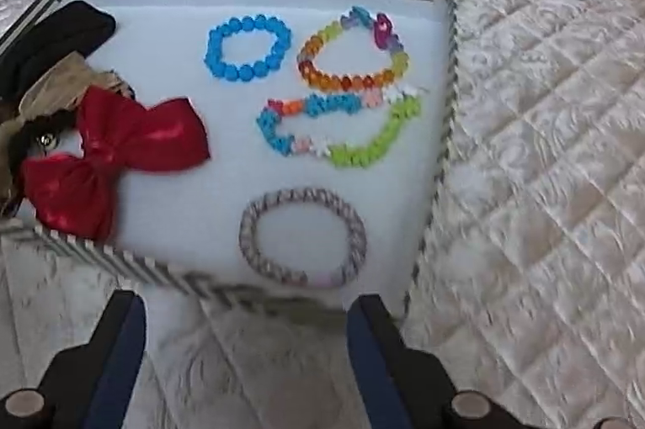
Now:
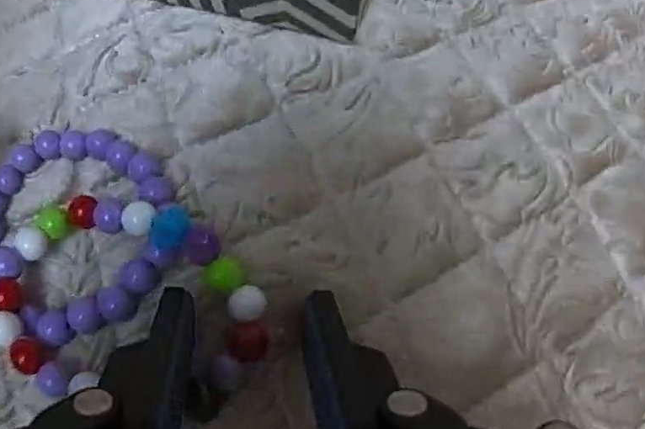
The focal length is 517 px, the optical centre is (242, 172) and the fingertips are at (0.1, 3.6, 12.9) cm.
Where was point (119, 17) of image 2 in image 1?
[195, 322]
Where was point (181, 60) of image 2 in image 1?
[259, 368]
